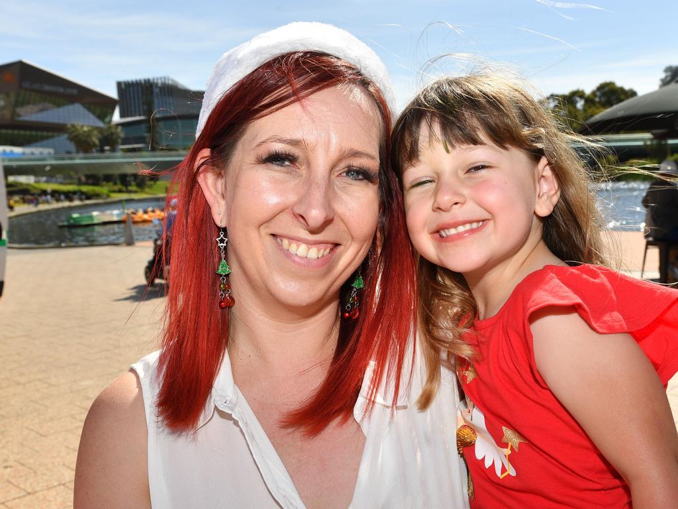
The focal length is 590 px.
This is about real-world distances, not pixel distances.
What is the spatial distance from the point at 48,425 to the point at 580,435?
4584mm

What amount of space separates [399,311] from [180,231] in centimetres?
79

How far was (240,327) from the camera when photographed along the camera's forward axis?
1981 millimetres

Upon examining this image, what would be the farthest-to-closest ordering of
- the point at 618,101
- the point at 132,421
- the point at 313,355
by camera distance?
1. the point at 618,101
2. the point at 313,355
3. the point at 132,421

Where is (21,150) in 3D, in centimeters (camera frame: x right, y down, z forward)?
(-3966, -1303, 7350)

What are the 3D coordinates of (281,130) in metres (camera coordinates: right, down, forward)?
(-0.17, -0.36, 1.68)

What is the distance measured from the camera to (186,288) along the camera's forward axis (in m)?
1.92

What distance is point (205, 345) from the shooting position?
6.11 ft

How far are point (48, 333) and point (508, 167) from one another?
7.83 metres

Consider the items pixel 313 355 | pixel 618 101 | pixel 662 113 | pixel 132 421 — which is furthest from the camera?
pixel 618 101

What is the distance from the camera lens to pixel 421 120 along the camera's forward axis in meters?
2.06

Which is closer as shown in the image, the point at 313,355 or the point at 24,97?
the point at 313,355

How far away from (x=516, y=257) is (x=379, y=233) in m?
0.49

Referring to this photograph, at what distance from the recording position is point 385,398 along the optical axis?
1.84 metres

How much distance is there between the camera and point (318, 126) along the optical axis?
169 cm

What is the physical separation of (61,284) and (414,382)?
479 inches

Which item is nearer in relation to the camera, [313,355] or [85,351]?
[313,355]

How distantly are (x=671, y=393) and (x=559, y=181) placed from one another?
382 cm

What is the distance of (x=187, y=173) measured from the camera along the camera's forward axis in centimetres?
189

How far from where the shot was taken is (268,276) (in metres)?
1.78

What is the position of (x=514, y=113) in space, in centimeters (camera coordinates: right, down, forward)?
(60, -48, 203)

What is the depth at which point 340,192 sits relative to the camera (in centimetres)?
177
